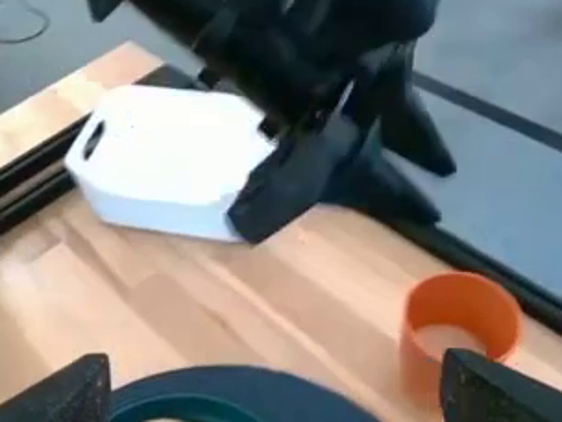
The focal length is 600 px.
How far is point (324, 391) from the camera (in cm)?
49.4
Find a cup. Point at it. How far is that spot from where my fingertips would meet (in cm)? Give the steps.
Where the fingertips would meet: pixel (277, 380), depth ≈ 10.9 cm
Cup: pixel (464, 315), depth ≈ 46.3 cm
Forward = object depth - fingertip depth = 46.3 - 10.9 = 35.4 cm
Right of the fingertips ≈ 17.9 cm
Down from the fingertips ≈ 1.1 cm
Distance = sqrt(forward^2 + right^2 + down^2) = sqrt(35.4^2 + 17.9^2 + 1.1^2) = 39.7 cm
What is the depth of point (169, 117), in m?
0.639
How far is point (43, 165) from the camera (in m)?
0.703
